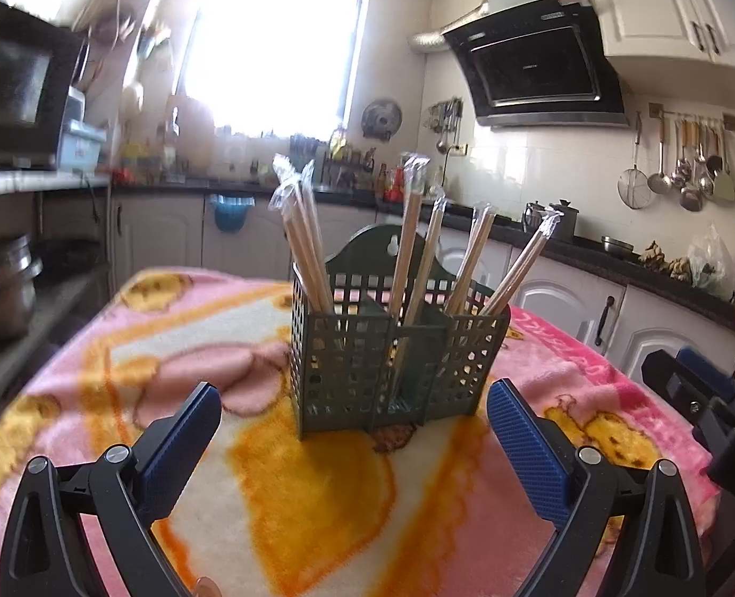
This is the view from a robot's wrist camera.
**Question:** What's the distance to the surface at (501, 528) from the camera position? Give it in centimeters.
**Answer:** Somewhere near 16.8 cm.

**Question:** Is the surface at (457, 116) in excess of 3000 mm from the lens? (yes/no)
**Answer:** no

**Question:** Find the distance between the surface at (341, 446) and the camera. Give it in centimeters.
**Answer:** 23.5 cm or so.

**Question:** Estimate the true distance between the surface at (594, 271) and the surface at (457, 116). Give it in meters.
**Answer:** It's about 1.542 m.

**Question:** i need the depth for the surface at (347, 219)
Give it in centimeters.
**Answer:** About 153.5 cm from the camera.

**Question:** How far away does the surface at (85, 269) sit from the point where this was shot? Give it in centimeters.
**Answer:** Estimated at 85.1 cm.

